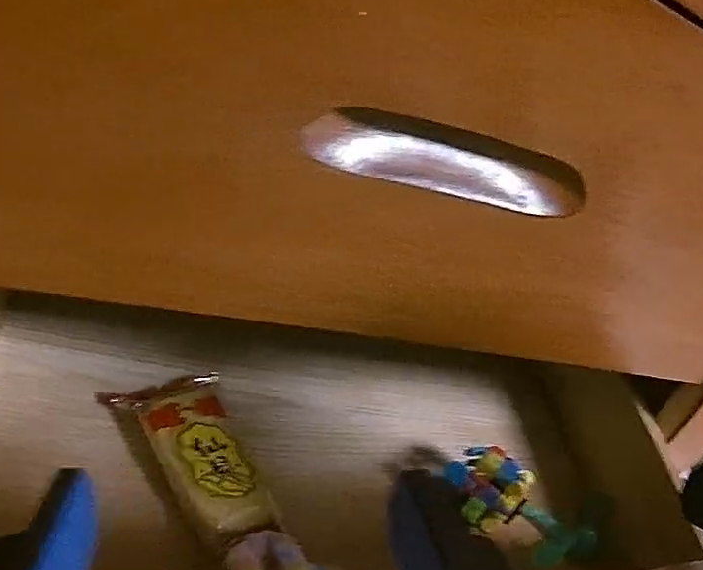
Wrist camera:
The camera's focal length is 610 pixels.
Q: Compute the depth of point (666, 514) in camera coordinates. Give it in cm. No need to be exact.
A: Around 27 centimetres.
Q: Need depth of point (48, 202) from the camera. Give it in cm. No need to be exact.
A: Close to 17 centimetres.
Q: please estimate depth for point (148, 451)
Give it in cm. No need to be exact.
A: 26 centimetres.
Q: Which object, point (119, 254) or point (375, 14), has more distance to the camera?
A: point (119, 254)
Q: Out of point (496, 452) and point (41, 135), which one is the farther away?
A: The more distant is point (496, 452).
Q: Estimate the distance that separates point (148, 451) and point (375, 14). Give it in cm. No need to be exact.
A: roughly 21 centimetres
